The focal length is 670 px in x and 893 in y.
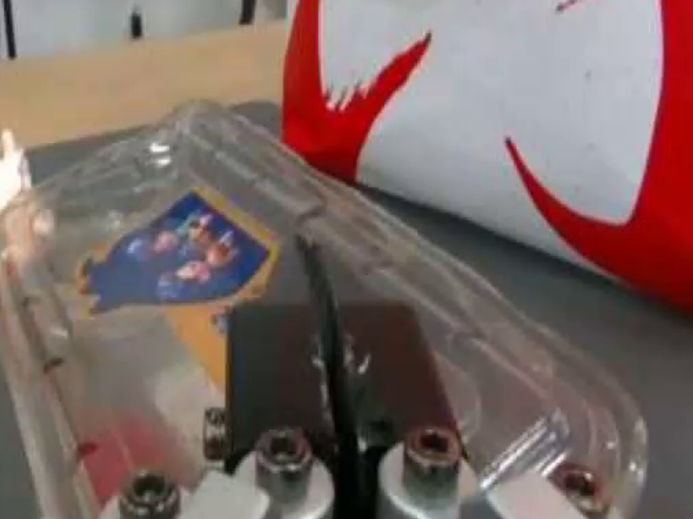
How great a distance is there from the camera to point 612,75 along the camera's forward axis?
238 millimetres

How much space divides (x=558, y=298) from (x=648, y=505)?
0.294 ft

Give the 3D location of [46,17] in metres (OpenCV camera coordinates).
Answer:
(-1.270, -0.775, 2.712)

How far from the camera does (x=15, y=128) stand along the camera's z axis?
0.430m

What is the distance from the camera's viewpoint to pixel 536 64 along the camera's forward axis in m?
0.250

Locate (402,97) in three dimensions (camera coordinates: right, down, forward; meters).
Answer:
(0.023, -0.053, 0.299)

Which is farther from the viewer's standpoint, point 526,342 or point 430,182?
point 430,182

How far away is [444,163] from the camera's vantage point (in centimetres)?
29.5

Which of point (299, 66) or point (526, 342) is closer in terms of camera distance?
point (526, 342)

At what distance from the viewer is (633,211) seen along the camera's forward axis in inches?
9.88

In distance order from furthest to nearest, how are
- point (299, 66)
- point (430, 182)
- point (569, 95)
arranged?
point (299, 66) > point (430, 182) > point (569, 95)

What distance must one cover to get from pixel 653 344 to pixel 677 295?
16 mm

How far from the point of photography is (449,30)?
0.269 meters

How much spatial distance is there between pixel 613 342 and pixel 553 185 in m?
0.048

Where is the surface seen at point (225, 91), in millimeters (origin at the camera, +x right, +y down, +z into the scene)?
(-97, -101, 530)

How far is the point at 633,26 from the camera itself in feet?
0.750

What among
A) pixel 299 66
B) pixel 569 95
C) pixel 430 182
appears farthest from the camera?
pixel 299 66

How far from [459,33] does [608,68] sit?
5.5 centimetres

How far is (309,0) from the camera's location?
34.7cm

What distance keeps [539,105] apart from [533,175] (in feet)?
0.075

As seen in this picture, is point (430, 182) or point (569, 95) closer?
point (569, 95)

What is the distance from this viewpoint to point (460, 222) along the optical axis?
0.321 m

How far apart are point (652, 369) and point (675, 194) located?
0.045 meters
